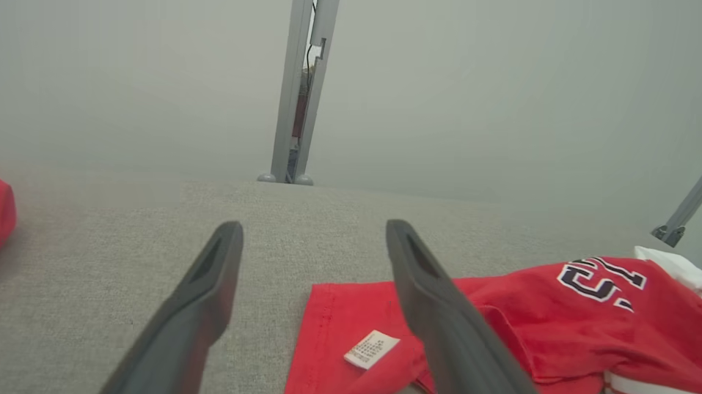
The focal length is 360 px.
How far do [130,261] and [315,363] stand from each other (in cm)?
14.7

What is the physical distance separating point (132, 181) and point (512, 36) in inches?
25.52

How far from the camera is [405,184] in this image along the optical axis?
774mm

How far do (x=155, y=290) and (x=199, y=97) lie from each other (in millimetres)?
443

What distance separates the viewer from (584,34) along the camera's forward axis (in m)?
0.679

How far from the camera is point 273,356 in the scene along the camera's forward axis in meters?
0.204

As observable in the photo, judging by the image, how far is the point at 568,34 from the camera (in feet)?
2.215

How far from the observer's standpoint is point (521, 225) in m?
0.461

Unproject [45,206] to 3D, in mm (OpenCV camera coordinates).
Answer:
(-245, 7, 268)

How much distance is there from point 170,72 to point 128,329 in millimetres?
477

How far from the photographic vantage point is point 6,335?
0.171 meters

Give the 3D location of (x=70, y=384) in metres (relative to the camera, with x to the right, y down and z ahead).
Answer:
(-0.136, 0.092, 0.161)

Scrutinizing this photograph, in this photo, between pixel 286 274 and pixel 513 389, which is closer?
pixel 513 389

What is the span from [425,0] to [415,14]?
25 millimetres

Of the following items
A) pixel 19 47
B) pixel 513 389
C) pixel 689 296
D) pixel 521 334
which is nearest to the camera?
pixel 513 389

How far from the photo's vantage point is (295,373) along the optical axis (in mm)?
194

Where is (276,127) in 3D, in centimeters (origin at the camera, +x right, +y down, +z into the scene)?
(-13.2, -12.6, 64.2)

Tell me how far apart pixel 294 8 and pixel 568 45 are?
498 millimetres

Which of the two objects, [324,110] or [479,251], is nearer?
[479,251]

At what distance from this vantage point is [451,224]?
1.347 ft

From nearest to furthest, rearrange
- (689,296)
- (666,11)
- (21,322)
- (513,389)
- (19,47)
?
(513,389) < (21,322) < (689,296) < (19,47) < (666,11)

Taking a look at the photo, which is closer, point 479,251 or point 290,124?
point 479,251

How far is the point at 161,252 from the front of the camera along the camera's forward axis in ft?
0.833
